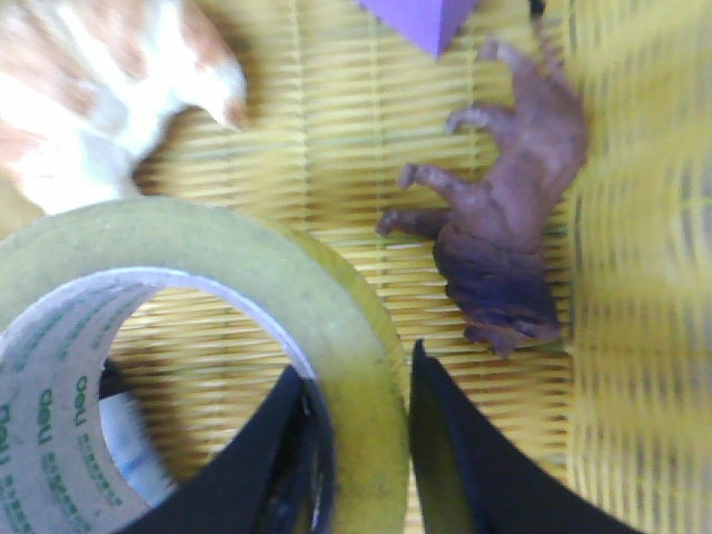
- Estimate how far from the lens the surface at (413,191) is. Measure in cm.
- I'd say 22.7cm.
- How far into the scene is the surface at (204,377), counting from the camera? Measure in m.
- 0.235m.
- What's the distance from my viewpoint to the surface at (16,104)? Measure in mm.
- Close to 192mm.
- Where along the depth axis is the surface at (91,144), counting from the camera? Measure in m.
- Maybe 0.203m.
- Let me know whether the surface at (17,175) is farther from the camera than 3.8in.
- yes
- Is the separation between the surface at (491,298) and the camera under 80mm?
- no
